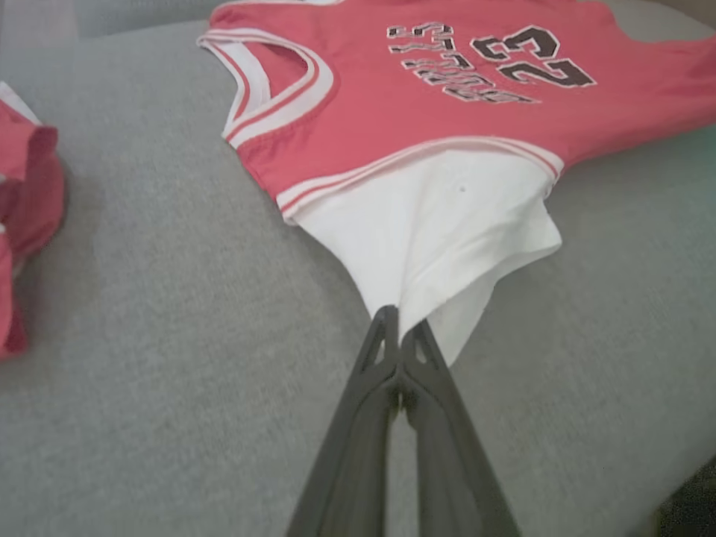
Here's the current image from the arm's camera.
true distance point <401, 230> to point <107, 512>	6.1 in.
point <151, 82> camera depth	10.7 in.
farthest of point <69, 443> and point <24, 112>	Point <24, 112>.
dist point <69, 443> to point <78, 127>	7.5 in.
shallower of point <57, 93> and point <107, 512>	Point <107, 512>.
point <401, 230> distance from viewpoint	5.6 in.
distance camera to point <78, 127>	9.5 in.
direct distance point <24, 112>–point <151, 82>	3.0 in.
